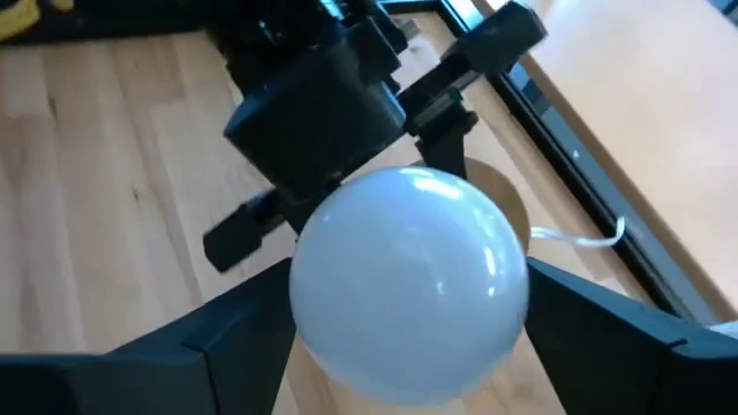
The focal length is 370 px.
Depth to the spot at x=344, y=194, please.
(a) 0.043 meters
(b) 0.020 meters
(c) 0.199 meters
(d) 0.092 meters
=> (d)
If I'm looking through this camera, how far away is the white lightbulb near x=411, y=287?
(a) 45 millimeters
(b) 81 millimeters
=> (b)
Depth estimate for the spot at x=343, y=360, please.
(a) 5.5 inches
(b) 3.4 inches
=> (b)
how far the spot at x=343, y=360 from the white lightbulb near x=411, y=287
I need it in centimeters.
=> 2.4 centimeters.
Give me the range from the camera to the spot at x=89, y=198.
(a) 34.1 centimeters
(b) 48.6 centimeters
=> (a)
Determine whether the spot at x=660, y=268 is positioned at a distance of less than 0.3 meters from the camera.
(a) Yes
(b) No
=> (b)
